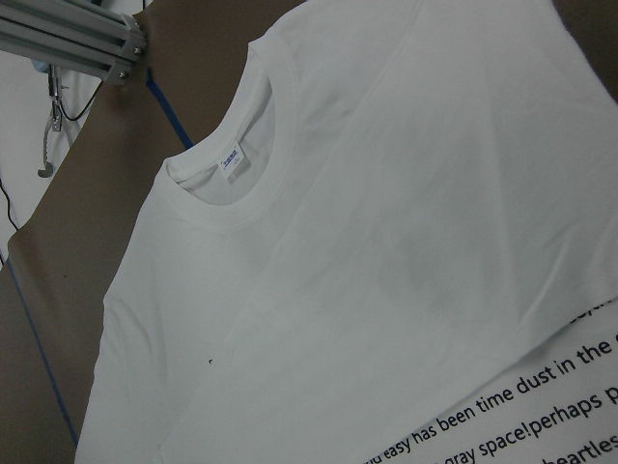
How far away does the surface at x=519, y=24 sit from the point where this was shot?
It's about 10.6 in away.
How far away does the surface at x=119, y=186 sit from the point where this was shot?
It's about 20.1 in away.
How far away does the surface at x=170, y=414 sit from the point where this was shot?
It's about 18.4 in away.
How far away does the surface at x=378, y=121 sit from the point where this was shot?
It's about 13.0 in away.
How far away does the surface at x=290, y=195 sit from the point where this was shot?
It's about 14.9 in away.
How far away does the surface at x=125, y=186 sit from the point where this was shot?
It's about 19.9 in away.
